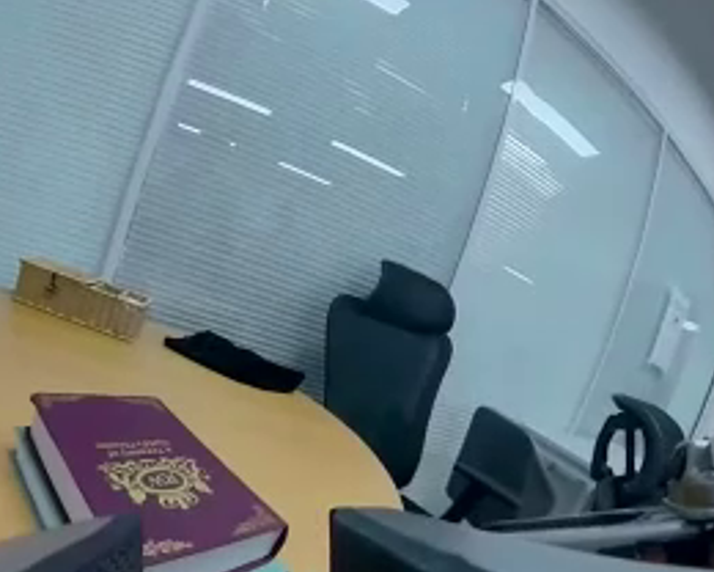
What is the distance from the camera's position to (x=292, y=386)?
917 mm

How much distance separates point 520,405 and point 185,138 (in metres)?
1.619

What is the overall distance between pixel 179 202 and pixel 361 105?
1.990 ft

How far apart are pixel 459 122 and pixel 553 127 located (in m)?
0.474

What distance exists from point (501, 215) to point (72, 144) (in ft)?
4.556

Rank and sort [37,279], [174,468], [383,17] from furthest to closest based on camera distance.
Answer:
[383,17] > [37,279] > [174,468]

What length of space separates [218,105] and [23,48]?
54.7cm

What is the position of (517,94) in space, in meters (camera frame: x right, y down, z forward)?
(0.605, -0.684, 1.496)

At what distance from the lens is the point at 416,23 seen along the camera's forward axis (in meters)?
1.270

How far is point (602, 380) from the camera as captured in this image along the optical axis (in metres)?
2.033

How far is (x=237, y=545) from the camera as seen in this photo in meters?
0.256

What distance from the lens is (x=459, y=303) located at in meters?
1.493

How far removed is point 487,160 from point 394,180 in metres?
0.391

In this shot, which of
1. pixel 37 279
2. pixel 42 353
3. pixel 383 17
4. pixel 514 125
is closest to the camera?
pixel 42 353

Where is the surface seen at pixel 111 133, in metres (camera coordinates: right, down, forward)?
(-0.608, -0.413, 0.914)

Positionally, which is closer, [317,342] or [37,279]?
[37,279]

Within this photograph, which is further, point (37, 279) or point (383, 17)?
point (383, 17)

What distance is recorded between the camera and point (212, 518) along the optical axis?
265mm

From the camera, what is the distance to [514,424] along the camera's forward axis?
1305mm

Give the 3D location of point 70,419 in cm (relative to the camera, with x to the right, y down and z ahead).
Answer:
(-24.0, 11.5, 28.6)

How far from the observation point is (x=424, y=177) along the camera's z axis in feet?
4.462

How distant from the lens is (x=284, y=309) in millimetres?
1210

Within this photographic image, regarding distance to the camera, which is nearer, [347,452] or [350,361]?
[347,452]
